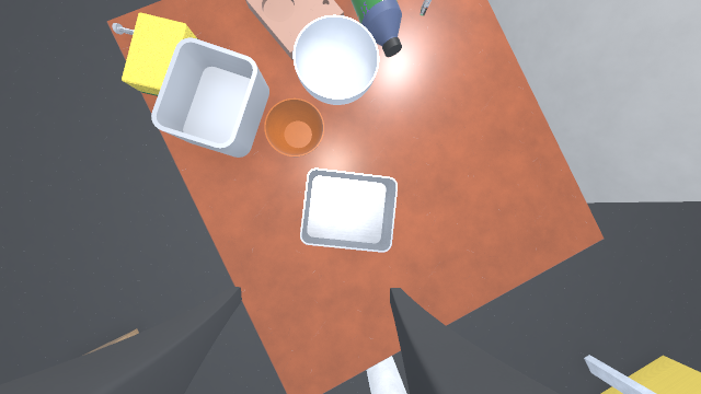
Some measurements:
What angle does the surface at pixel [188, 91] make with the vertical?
1 degree
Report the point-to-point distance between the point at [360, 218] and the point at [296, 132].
18.4 cm
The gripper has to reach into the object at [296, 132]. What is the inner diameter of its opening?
8.8 cm
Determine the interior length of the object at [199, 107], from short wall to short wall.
12.9 cm
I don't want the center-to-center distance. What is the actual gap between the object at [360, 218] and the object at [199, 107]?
11.6 cm
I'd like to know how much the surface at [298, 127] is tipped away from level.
1 degree
